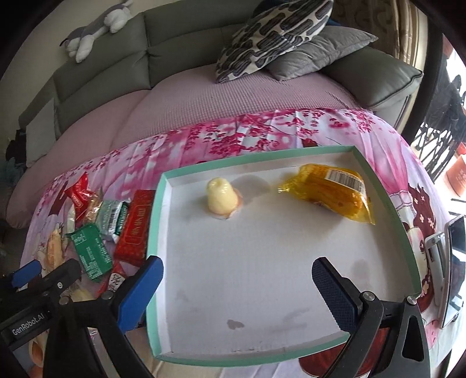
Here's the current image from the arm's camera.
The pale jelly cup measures 4.7 centimeters across.
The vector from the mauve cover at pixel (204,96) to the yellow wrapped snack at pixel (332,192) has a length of 39.3 centimeters.
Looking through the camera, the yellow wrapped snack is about 17.3 centimeters away.
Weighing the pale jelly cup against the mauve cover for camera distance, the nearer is the pale jelly cup.
